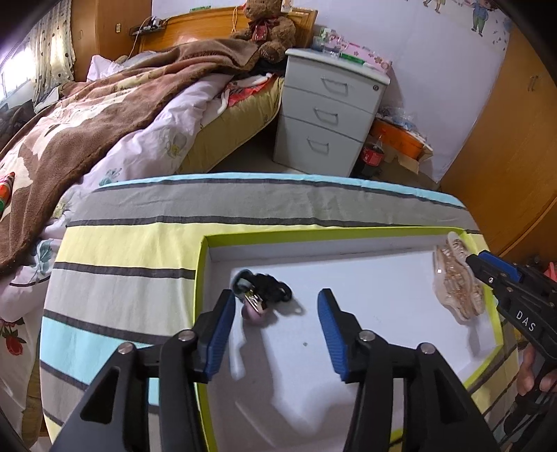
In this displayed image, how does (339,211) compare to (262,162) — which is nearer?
(339,211)

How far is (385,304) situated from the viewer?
0.154m

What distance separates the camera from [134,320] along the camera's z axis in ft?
0.405

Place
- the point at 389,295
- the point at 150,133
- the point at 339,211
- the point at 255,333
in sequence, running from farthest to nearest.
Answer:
1. the point at 150,133
2. the point at 339,211
3. the point at 389,295
4. the point at 255,333

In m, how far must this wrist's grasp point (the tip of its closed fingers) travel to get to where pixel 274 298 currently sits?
0.005

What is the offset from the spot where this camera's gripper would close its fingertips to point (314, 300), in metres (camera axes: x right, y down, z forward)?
(0.028, 0.010, 0.020)

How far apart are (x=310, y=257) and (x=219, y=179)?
0.122 meters

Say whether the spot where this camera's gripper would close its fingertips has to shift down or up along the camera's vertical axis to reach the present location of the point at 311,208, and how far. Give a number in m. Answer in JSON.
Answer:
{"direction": "up", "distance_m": 0.064}

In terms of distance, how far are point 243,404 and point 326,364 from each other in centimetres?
6.1

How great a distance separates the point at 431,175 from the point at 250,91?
121.4cm

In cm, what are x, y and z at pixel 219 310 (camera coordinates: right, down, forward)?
(-2.8, 3.5, 10.0)

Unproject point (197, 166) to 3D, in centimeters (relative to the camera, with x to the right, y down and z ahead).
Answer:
(-21.8, -20.4, 54.5)

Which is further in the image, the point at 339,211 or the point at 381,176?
the point at 381,176

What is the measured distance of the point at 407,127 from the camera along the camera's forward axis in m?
0.878

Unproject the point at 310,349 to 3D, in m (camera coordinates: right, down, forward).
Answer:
(0.023, 0.074, 0.129)

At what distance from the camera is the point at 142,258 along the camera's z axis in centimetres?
15.1

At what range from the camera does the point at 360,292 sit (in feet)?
0.517

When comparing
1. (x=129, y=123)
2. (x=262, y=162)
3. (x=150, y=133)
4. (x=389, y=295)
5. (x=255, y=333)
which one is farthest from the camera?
(x=262, y=162)

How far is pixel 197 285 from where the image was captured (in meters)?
0.115

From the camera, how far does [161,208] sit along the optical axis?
18.1 centimetres

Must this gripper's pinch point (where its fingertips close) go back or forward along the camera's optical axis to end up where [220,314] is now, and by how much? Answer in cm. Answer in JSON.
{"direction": "back", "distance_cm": 3.4}

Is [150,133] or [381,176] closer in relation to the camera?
[150,133]

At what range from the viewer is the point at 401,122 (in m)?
0.872

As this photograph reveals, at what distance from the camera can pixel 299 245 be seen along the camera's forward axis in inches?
6.18

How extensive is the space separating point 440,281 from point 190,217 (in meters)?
0.247

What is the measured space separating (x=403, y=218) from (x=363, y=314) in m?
0.135

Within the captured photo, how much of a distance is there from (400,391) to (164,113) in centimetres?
59.8
